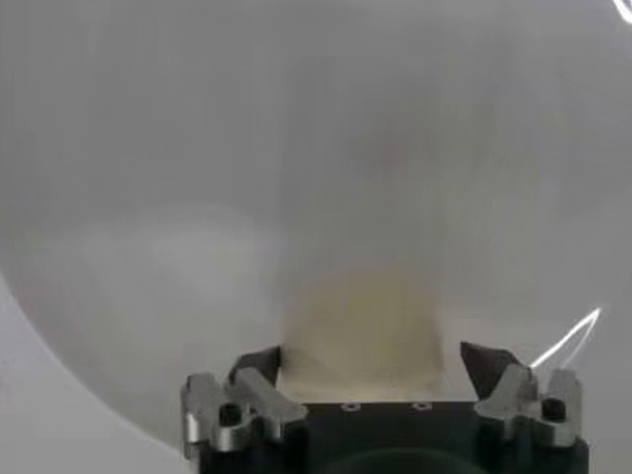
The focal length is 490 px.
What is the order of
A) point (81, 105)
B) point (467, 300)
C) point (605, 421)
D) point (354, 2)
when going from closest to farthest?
point (81, 105)
point (354, 2)
point (467, 300)
point (605, 421)

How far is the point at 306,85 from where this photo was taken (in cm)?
22.8

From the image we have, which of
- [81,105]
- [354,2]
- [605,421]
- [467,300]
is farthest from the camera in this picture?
[605,421]

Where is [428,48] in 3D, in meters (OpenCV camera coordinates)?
(0.055, -0.091, 0.236)

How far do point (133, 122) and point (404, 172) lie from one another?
12.5 centimetres

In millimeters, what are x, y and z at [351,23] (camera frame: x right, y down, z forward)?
(17, -99, 227)

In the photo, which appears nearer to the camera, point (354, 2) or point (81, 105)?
point (81, 105)

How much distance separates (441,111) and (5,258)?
20.1 centimetres

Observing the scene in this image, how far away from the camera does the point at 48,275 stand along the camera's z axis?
206mm

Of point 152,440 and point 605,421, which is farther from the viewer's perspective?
point 605,421

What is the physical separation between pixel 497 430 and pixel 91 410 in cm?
18.0

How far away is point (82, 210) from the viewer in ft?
0.69

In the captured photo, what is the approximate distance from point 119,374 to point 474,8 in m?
0.24

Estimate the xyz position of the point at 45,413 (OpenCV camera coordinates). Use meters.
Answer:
(-0.120, 0.079, 0.225)

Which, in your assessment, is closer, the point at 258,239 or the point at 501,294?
the point at 258,239

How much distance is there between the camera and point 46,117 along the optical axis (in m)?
0.20

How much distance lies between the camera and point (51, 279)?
20.6cm

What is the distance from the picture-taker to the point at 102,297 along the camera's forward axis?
216mm

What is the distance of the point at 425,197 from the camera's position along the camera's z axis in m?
0.24

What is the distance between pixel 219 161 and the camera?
0.22 metres

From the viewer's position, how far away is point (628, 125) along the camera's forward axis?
243 millimetres

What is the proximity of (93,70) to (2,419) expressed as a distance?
6.11 inches
